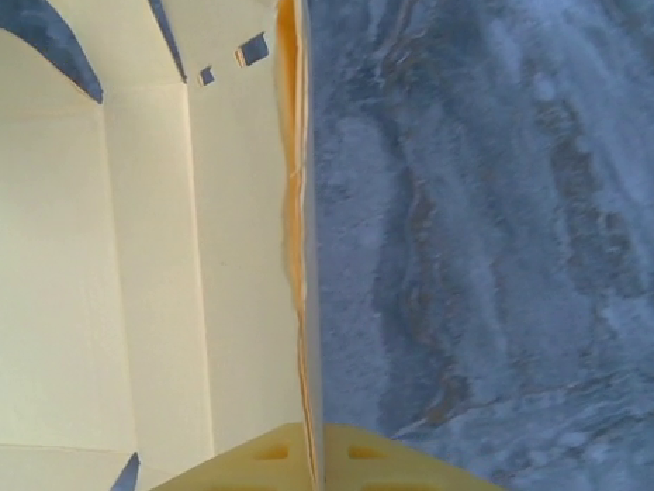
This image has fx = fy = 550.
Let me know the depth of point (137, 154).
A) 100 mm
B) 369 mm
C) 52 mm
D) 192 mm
D) 192 mm
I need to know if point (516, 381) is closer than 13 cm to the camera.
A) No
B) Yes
A) No
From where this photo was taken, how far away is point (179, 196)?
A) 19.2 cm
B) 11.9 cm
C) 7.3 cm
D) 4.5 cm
A) 19.2 cm
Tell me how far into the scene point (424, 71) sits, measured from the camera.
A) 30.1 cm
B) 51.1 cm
A) 30.1 cm
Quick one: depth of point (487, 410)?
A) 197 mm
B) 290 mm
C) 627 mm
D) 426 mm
B) 290 mm
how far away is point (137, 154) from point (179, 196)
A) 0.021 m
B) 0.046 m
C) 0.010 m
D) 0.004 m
A) 0.021 m
